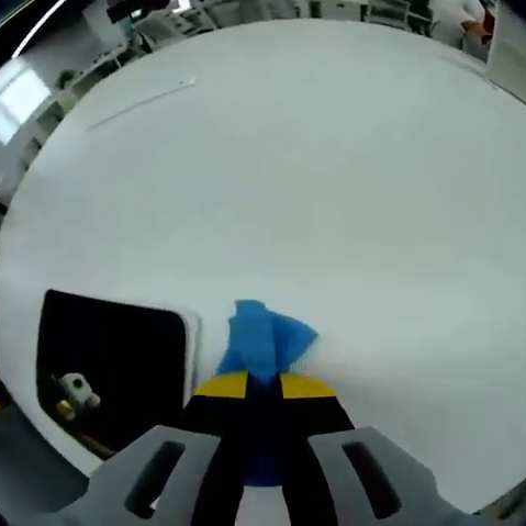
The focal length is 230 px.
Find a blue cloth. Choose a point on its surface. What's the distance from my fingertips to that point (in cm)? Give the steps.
Where the fingertips would meet: at (271, 362), depth: about 12.8 cm
Blue cloth: at (267, 339), depth: about 10.9 cm
Forward = object depth - fingertip depth = 10.9 - 12.8 = -1.9 cm
Right of the fingertips: about -0.4 cm
Down from the fingertips: about -2.0 cm
Straight-line distance = sqrt(forward^2 + right^2 + down^2) = sqrt((-1.9)^2 + (-0.4)^2 + (-2.0)^2) = 2.8 cm
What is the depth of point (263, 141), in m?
0.21
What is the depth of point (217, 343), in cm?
15.1
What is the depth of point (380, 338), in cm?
13.0
